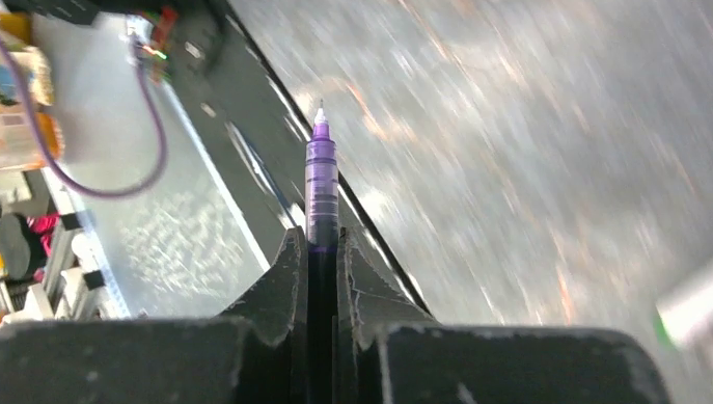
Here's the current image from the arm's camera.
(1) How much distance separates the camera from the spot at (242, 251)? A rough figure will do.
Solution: It's roughly 41 cm from the lens.
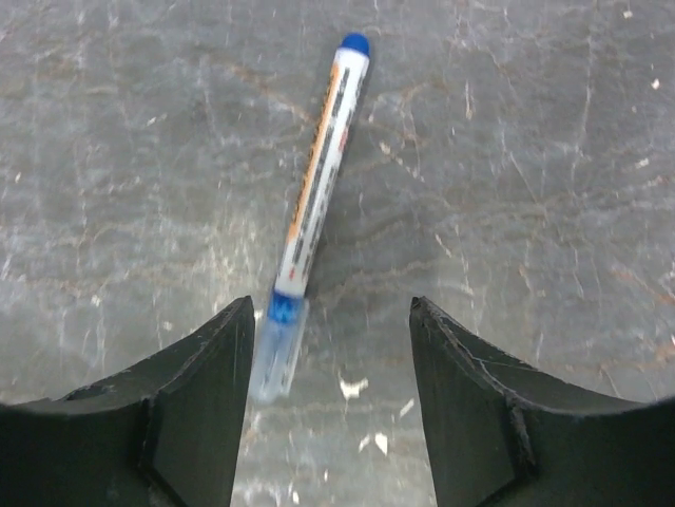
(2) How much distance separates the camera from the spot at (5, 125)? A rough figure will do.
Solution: It's roughly 17 cm from the lens.
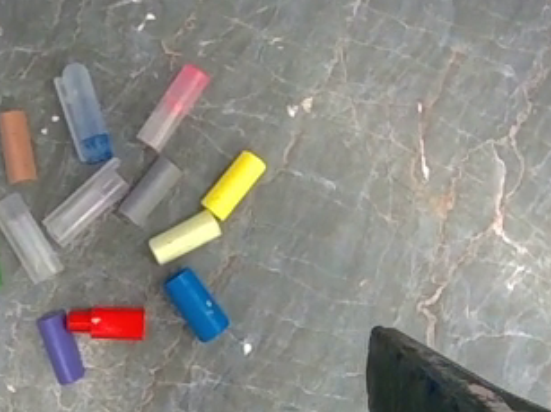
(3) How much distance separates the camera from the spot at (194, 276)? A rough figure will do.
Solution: It's roughly 33 cm from the lens.
